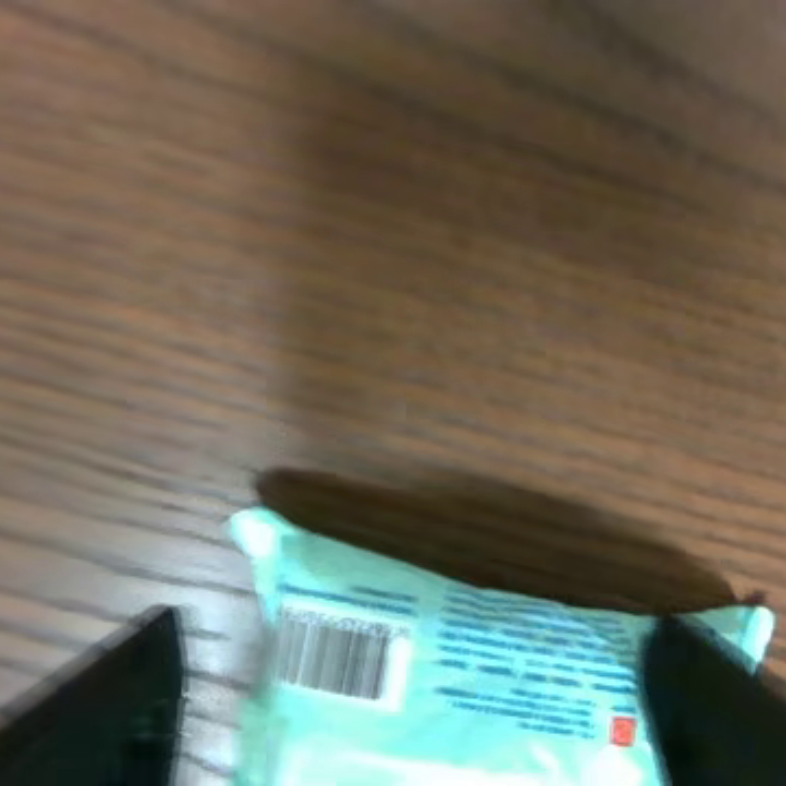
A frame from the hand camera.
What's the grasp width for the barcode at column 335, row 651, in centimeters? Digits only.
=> 1.4
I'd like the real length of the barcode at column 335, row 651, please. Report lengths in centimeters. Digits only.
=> 2.2
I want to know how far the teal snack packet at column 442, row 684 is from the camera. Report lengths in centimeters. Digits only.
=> 13.4
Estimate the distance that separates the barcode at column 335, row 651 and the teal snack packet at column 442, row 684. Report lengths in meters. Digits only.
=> 0.021
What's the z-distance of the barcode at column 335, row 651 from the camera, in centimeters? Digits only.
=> 13.5
